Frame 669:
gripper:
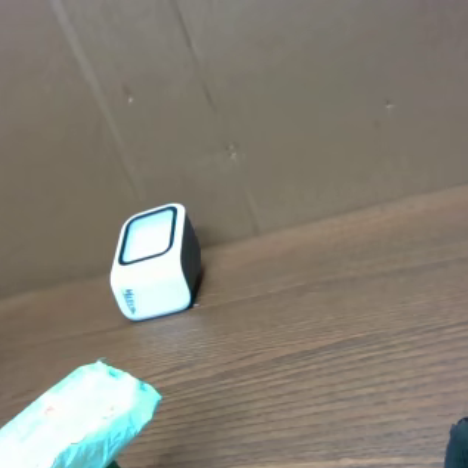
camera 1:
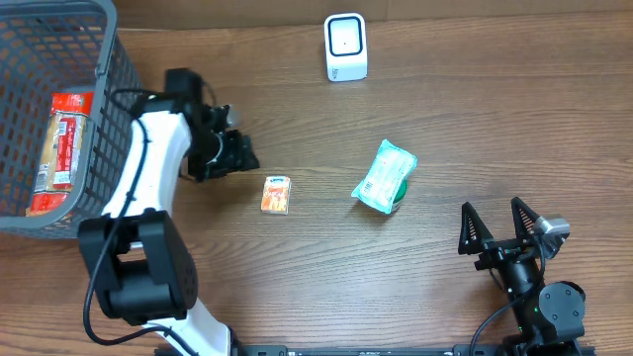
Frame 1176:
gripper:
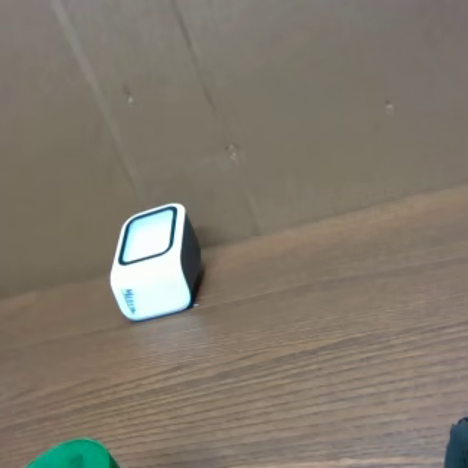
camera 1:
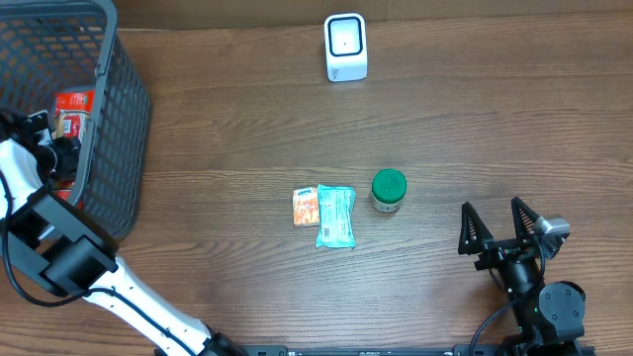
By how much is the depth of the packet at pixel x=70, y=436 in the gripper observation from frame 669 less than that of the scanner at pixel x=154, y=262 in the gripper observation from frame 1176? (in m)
0.298 metres.
